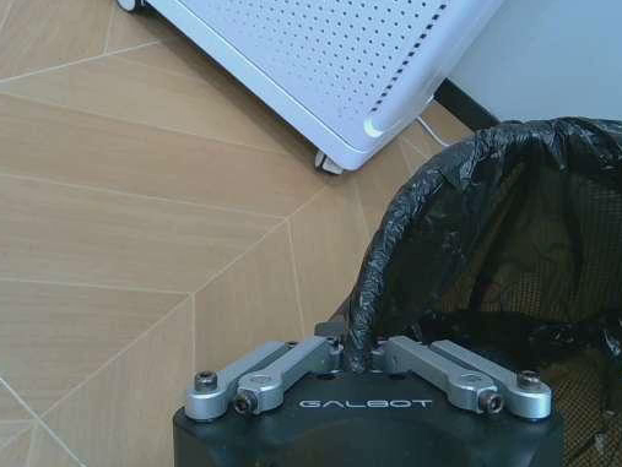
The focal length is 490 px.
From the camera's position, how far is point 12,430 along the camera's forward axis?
439 millimetres

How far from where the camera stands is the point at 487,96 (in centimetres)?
109.3

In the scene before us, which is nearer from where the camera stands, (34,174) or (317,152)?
(34,174)

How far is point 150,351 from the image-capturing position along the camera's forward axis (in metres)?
0.530

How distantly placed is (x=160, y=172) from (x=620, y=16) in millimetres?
887

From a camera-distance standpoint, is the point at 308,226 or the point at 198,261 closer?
the point at 198,261

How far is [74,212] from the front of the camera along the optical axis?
59.1 cm

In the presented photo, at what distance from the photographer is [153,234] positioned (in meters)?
0.618

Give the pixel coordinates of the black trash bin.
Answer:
(569, 251)

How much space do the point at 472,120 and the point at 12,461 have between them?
106.6 cm

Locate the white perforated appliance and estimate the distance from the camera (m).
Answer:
(336,5), 0.625 m

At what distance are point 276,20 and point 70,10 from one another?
14.98 inches

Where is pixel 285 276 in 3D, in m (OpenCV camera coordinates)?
(-0.035, 0.058, 0.666)

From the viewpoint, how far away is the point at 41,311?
0.508m

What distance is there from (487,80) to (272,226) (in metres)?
0.677

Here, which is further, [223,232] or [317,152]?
[317,152]

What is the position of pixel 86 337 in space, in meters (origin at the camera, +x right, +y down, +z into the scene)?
(-0.235, 0.109, 0.512)

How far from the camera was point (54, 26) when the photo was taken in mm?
765

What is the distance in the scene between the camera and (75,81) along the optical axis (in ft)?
2.347
